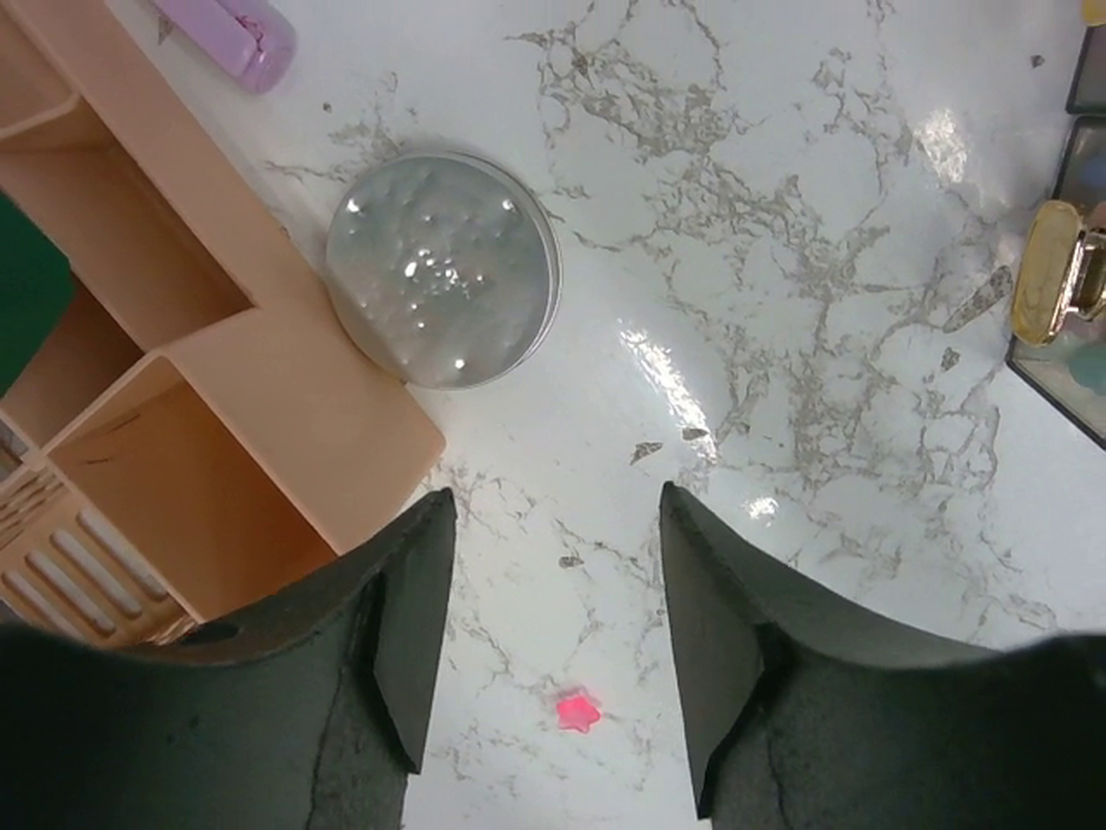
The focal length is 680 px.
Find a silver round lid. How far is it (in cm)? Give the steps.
Position in the image: (443, 260)
Endpoints: (443, 154), (443, 388)
Size in the image = 388 − 154 = 234 px
Physical size ≈ 8.2 cm
Distance = focal length × physical size ÷ size in the image = 680 × 8.2 ÷ 234 = 23.8 cm
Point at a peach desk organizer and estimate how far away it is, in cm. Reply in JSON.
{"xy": [216, 441], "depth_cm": 25.7}
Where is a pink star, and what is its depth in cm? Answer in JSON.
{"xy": [578, 713], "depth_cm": 32.6}
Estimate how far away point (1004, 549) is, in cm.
25.8
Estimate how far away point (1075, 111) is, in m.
0.197
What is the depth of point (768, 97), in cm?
21.3
